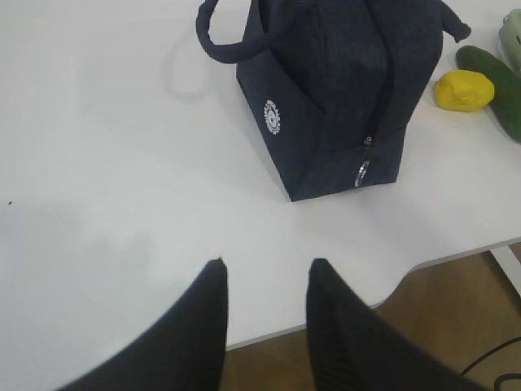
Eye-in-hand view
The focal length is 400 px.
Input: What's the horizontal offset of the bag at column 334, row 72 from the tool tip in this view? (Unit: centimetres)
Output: 5.4 centimetres to the right
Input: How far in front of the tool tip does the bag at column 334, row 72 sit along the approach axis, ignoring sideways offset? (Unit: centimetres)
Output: 22.5 centimetres
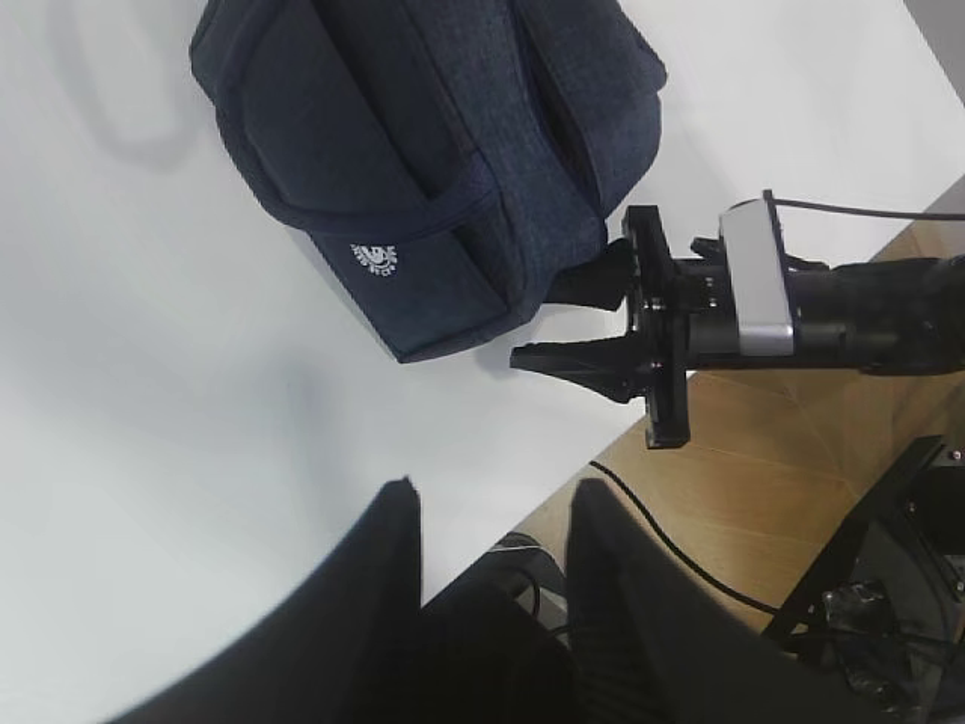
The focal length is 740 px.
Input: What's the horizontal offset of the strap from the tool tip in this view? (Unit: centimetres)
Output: 0.7 centimetres to the left
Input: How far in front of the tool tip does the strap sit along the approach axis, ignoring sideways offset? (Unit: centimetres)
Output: 18.6 centimetres
